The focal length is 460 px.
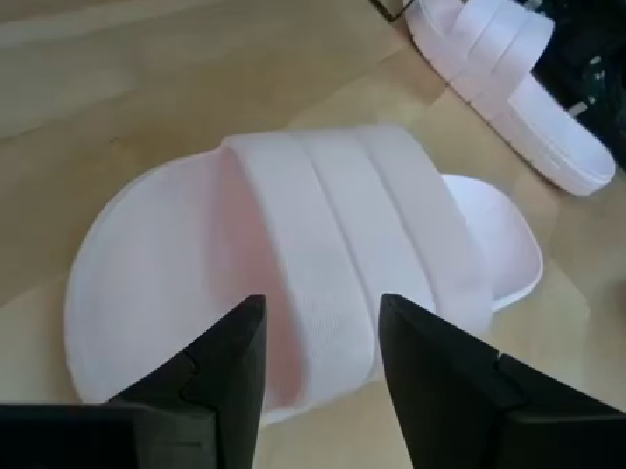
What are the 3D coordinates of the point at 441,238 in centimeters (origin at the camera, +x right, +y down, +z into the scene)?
(4.1, 0.1, 15.2)

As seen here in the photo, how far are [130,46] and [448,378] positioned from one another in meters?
0.189

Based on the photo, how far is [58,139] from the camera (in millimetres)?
152

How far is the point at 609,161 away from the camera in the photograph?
0.424 m

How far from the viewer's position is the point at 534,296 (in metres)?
0.309

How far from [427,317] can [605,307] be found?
0.348 m

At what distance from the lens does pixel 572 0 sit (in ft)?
1.806

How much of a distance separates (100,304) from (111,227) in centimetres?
2.6

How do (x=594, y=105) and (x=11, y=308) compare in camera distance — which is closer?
(x=11, y=308)

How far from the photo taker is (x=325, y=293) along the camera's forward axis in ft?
0.424

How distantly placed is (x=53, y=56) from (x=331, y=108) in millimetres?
149

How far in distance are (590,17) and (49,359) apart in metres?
0.619

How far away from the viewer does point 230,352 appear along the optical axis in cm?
7.4

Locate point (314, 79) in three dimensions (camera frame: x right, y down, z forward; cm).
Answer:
(0.0, -9.2, 26.9)

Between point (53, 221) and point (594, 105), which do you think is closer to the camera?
point (53, 221)

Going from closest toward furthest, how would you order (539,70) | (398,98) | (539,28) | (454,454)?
1. (454,454)
2. (398,98)
3. (539,28)
4. (539,70)

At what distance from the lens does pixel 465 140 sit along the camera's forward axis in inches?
14.00

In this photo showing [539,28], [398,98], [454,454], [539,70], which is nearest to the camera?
[454,454]

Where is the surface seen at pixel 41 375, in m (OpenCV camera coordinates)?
(-0.075, 0.039, 0.118)

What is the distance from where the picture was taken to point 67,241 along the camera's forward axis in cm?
13.9

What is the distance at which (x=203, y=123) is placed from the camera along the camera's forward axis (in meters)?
0.198

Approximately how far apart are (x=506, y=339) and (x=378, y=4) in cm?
27.9

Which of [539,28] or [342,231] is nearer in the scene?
[342,231]
